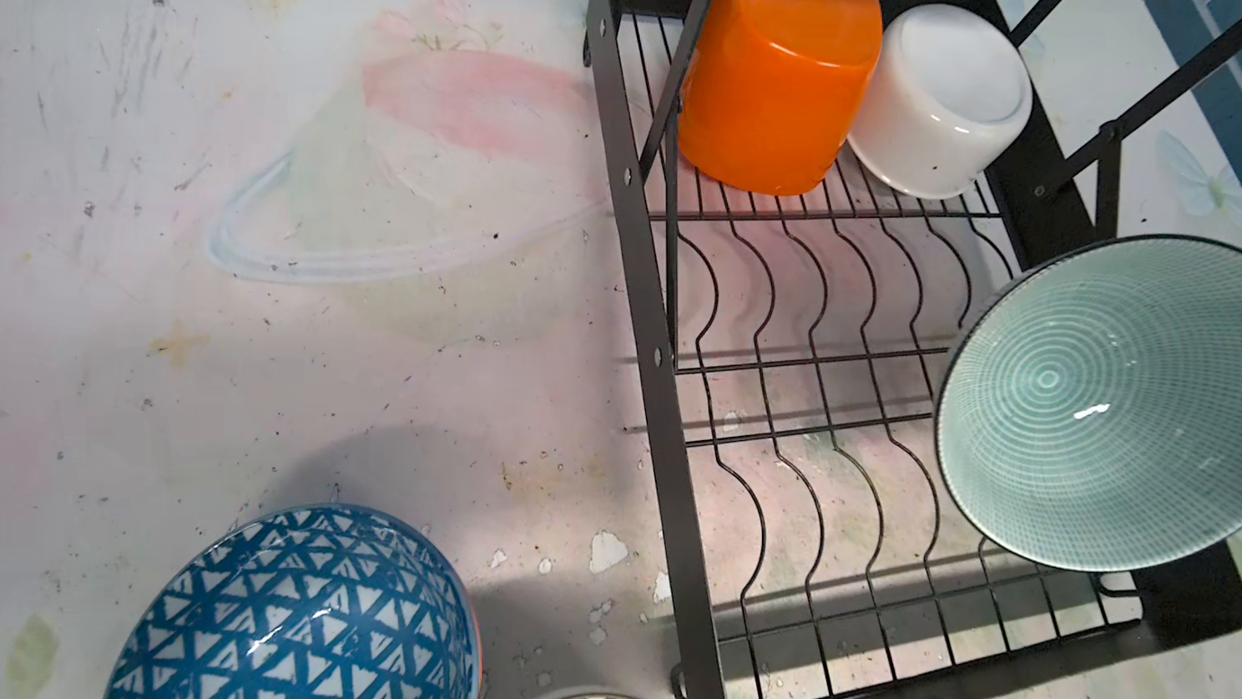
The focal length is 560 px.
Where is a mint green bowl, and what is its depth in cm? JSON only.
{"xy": [1116, 441], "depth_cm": 22.4}
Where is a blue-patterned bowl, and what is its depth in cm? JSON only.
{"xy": [320, 611], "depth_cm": 23.1}
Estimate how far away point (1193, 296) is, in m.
0.20
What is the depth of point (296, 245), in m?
0.30
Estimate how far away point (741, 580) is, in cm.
29.5
